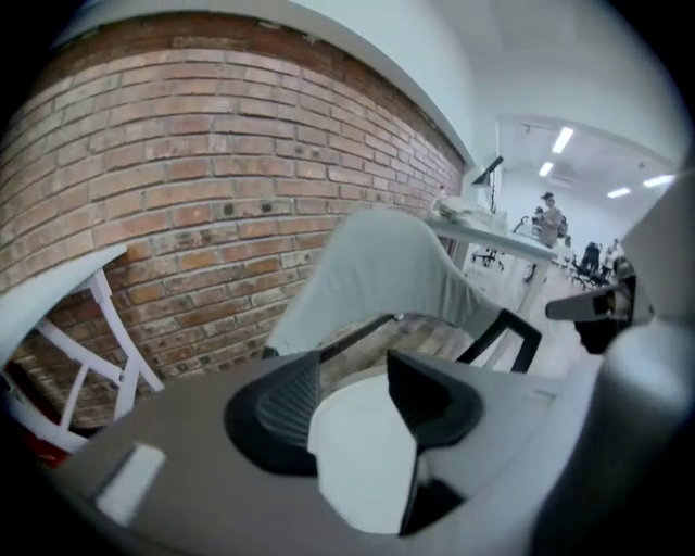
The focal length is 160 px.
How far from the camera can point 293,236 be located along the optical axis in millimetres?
534

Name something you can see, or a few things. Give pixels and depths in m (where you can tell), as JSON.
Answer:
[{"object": "backrest", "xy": [380, 273], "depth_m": 0.400}, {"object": "cushion", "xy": [359, 456]}]

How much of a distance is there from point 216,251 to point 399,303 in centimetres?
53.4

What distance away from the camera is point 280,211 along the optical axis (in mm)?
477

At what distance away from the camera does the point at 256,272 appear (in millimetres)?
485

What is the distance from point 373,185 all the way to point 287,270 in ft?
1.74

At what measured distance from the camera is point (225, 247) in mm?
399

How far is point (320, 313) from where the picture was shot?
1.025 ft

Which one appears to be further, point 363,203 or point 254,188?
point 363,203

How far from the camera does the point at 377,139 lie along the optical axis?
0.62m

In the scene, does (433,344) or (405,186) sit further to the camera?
(433,344)

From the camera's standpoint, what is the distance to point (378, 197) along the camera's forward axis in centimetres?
74.2

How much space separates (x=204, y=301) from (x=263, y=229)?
0.29 meters

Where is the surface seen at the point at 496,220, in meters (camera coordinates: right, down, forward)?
(0.746, -0.257, 0.644)

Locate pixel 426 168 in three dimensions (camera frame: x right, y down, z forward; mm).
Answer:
(524, -707, 954)

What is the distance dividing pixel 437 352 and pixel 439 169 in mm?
1366

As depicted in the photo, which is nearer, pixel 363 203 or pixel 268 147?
pixel 268 147

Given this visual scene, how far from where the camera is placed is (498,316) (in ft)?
0.98
